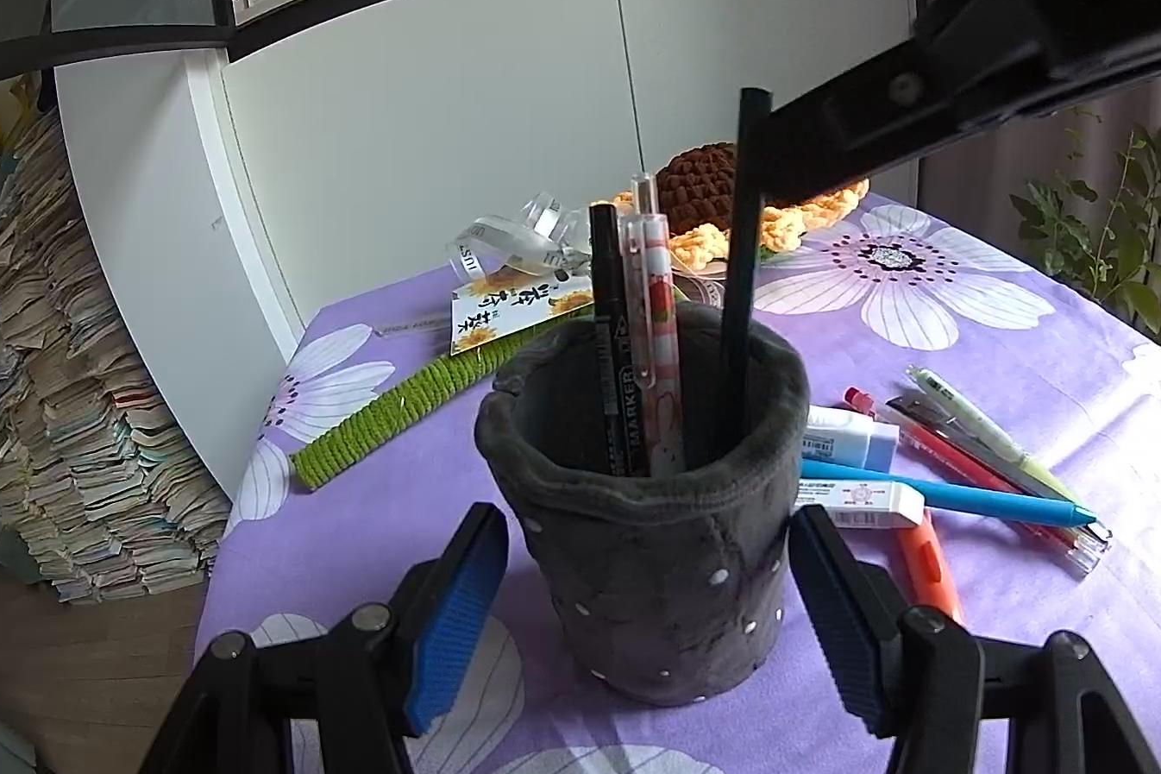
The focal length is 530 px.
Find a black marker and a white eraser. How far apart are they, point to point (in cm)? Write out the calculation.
Black marker: pixel (612, 333), depth ≈ 12.6 cm
White eraser: pixel (848, 437), depth ≈ 20.0 cm
Gap across the image ≈ 9.3 cm
Depth gap = 20.0 − 12.6 = 7.4 cm
Straight-line distance = √(gap across the image² + depth gap²) = √(9.3² + 7.4²) = 11.9 cm
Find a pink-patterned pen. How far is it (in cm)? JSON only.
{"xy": [657, 340], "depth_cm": 12.3}
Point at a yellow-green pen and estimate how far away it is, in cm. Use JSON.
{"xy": [988, 435], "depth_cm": 20.1}
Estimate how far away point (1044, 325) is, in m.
0.282
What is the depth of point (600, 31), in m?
0.571
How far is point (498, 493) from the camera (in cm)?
22.5
